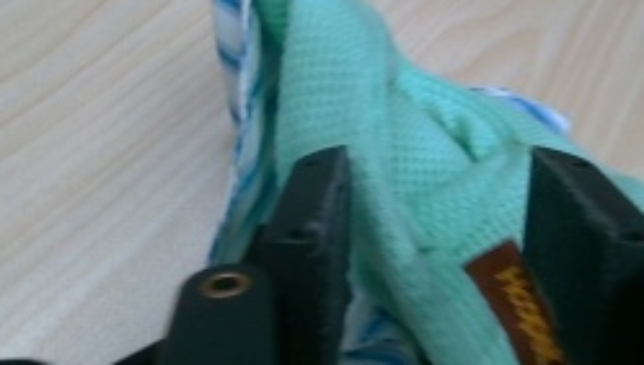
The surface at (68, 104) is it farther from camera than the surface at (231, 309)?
yes
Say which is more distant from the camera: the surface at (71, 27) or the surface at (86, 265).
surface at (71, 27)
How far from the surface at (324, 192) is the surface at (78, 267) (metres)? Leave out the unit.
0.11
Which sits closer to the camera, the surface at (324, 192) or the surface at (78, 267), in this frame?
surface at (324, 192)
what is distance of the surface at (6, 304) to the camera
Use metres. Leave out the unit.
0.17
